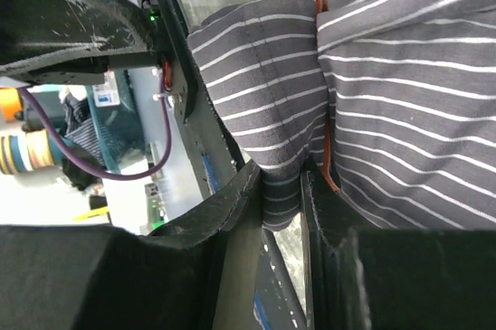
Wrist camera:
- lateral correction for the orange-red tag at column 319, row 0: right
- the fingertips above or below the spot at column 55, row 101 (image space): below
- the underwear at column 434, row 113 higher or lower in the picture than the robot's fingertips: higher
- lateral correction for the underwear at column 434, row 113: right
